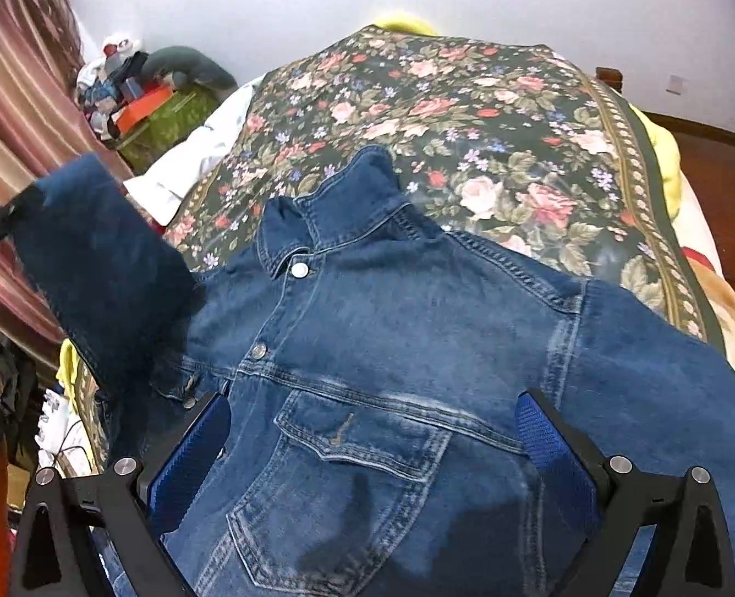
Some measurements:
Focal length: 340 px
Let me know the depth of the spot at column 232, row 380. The z-distance from the camera to the spot at column 232, row 380 is 12.5 inches.
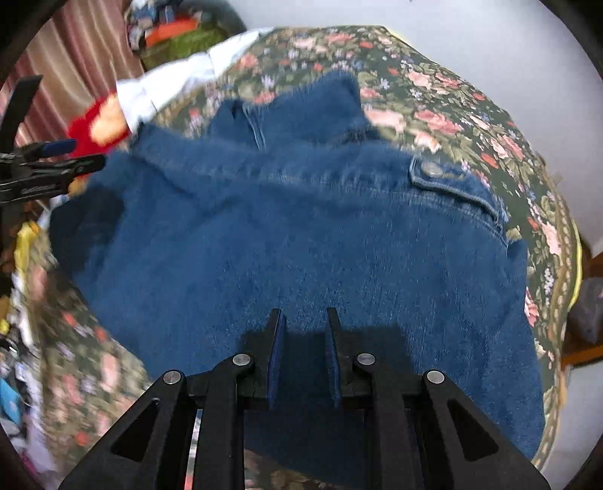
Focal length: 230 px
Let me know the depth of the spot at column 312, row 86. The z-distance from the camera to the spot at column 312, row 86 is 7.1 inches.
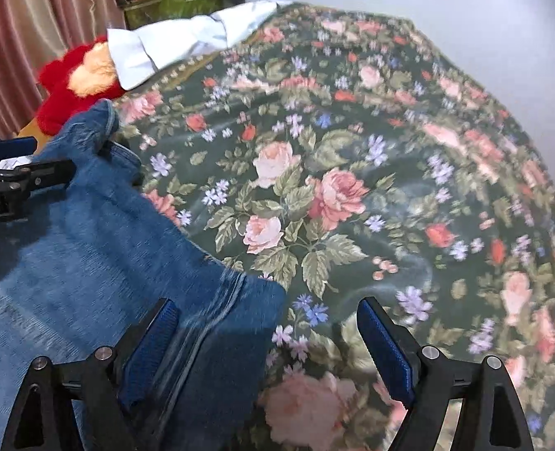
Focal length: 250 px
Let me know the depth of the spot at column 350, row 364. The z-distance from the camera to the spot at column 350, row 364 is 5.6 inches.
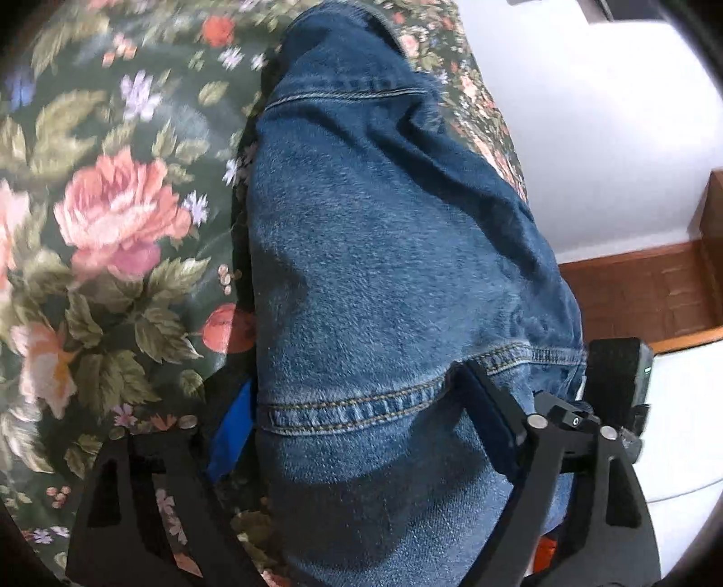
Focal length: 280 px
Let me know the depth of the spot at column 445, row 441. The z-distance from the camera to the spot at column 445, row 441 is 3.8 inches.
